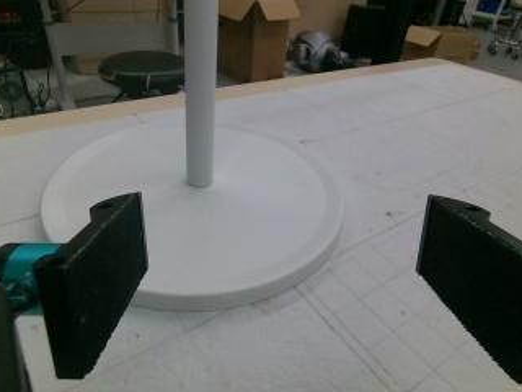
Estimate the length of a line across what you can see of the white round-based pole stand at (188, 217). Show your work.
Real span ≈ 19.1 cm
Endpoints: (43, 217), (341, 217)
Apparent span = 341 - 43 = 298 px
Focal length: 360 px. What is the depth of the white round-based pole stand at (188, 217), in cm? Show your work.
Depth = focal length · real span / apparent span = 360 · 19.1 / 298 = 23.1 cm
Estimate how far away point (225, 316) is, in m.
0.183
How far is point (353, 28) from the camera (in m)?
2.865
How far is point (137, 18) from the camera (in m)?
2.098
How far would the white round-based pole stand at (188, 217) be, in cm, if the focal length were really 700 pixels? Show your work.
Depth = focal length · real span / apparent span = 700 · 19.1 / 298 = 44.9 cm
